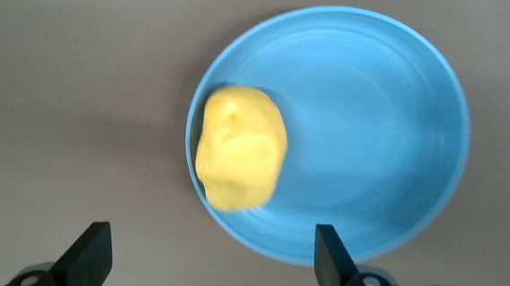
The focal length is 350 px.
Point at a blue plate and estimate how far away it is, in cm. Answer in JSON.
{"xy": [369, 97], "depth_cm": 25.7}
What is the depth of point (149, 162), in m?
0.288
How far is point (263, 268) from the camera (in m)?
0.310
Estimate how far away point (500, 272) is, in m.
0.295
